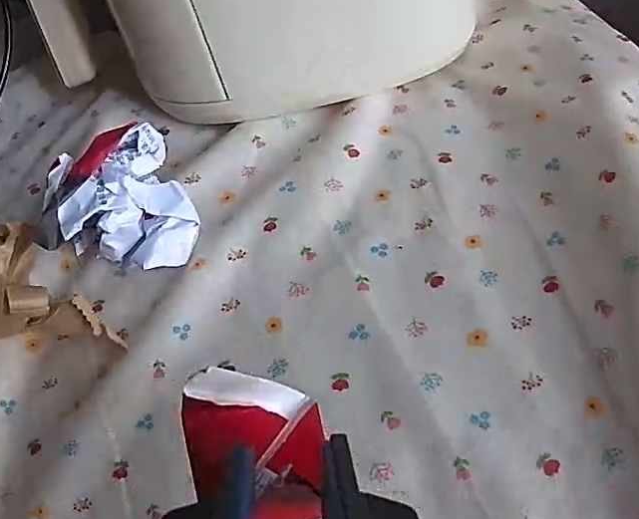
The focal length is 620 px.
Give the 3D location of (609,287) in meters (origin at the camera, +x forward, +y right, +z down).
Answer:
(0.208, 0.107, 0.009)

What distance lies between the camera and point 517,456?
183 mm

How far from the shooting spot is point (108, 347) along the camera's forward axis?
0.821ft

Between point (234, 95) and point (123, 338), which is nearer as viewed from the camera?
point (123, 338)

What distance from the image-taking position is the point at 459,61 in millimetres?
332

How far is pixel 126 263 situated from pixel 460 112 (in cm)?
18.1

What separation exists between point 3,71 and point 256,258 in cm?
27.5

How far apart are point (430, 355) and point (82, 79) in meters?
0.301

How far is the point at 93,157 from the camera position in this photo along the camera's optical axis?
243 millimetres

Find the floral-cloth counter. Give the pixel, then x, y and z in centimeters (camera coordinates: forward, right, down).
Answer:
(580, 333), at (20.5, 9.4, 2.5)

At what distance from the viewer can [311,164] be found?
0.956 feet

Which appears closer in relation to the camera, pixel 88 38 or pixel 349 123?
pixel 349 123

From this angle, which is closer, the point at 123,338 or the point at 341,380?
the point at 341,380

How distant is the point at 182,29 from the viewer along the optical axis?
280 mm

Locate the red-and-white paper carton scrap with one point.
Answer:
[245,427]

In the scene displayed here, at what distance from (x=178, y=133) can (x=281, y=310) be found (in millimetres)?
150

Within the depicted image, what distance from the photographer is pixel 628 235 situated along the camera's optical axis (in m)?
0.215

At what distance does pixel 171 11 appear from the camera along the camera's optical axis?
273 mm

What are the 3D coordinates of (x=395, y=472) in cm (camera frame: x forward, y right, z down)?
(18.9, 2.5, 6.9)
